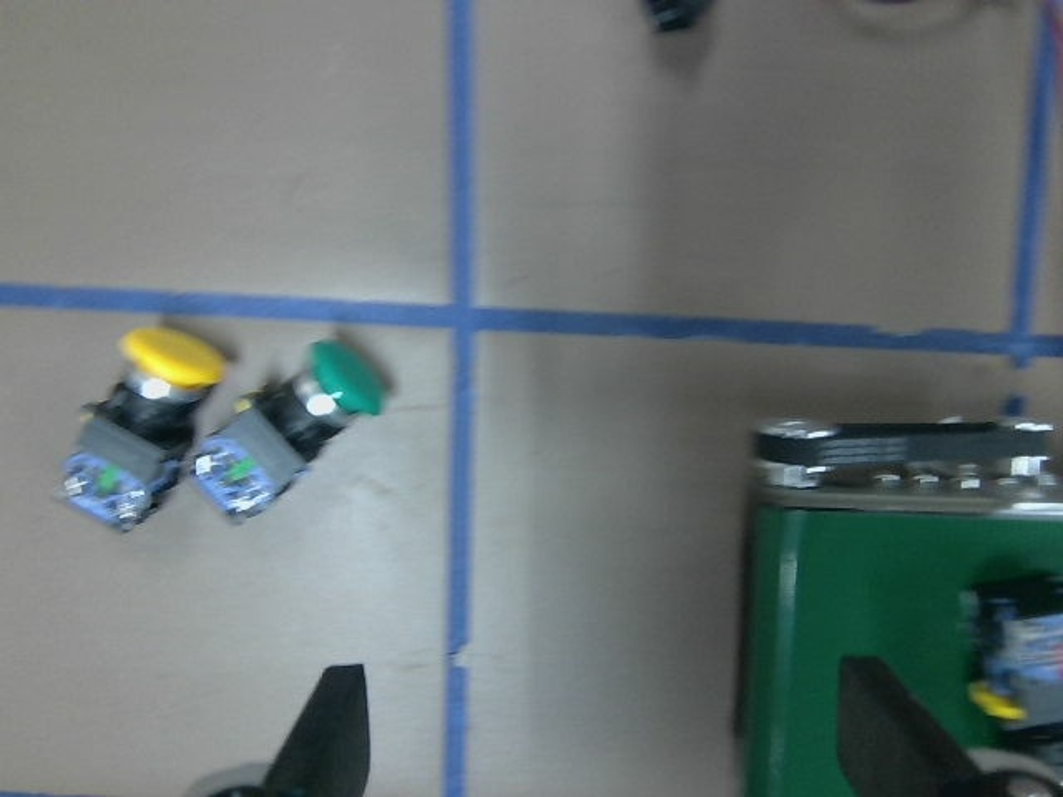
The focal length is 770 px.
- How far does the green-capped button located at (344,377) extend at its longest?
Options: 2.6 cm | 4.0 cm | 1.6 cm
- 4.0 cm
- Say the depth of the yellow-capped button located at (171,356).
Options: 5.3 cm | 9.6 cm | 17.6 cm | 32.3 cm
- 32.3 cm
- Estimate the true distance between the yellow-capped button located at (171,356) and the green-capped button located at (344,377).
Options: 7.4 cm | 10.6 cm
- 7.4 cm
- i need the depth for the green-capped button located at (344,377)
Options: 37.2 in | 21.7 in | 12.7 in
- 12.7 in
